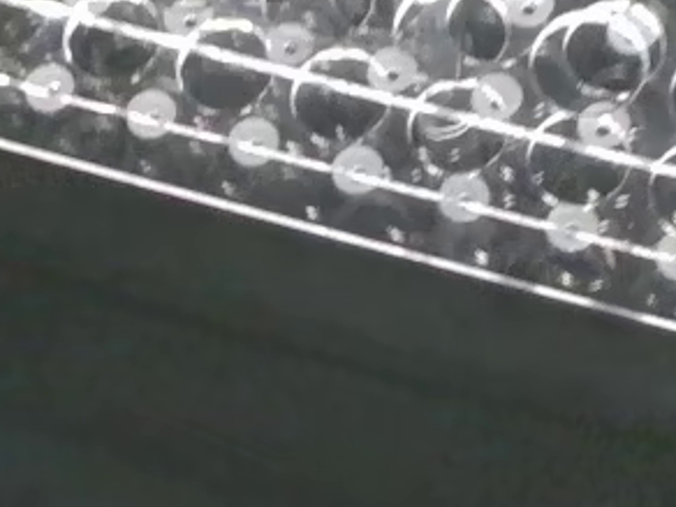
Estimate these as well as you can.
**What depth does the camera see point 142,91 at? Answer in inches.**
Approx. 12.7 inches

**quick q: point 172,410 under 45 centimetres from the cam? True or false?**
True

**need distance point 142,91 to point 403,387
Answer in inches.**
Approx. 3.6 inches

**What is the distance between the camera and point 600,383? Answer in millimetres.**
Approx. 289 millimetres

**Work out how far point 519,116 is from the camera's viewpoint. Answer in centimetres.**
Approx. 30.1 centimetres

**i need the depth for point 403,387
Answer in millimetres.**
Approx. 293 millimetres

